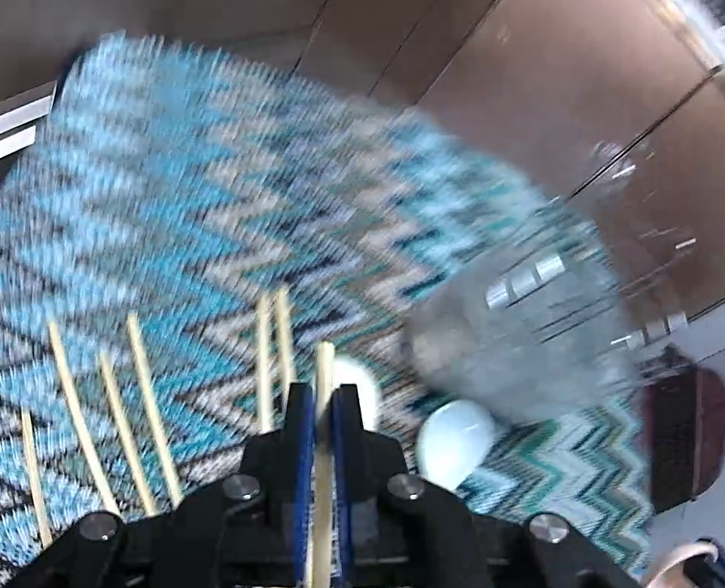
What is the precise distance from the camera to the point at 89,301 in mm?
227

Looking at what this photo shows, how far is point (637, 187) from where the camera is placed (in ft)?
3.029

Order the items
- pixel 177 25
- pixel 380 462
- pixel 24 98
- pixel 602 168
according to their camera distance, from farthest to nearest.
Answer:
pixel 602 168, pixel 177 25, pixel 24 98, pixel 380 462

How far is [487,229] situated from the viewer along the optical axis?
417 millimetres

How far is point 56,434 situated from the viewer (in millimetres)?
190

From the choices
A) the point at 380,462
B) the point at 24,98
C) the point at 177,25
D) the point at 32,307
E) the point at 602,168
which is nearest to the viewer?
the point at 380,462

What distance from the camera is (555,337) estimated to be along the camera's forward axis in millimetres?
242

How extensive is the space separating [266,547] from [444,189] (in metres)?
0.381

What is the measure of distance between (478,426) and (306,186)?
211 millimetres

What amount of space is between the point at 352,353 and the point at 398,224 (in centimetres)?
12.1

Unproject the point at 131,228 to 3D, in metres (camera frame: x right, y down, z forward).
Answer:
(-0.142, -0.040, 0.258)

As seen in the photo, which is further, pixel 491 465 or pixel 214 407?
pixel 491 465

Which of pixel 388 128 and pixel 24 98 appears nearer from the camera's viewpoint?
pixel 24 98

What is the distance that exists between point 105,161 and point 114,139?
0.070 feet

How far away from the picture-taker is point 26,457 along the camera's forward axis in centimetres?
17.5

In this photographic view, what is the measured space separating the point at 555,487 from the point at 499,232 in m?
0.237

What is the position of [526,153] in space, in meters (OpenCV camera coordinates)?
(0.413, -0.342, 1.061)

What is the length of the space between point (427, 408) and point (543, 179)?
94.0 centimetres

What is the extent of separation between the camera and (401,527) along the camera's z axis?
74mm

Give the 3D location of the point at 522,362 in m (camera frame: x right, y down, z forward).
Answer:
(0.093, 0.040, 0.256)

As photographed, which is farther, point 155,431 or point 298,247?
point 298,247

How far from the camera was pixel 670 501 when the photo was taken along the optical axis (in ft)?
2.109

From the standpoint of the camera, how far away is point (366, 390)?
28.6cm
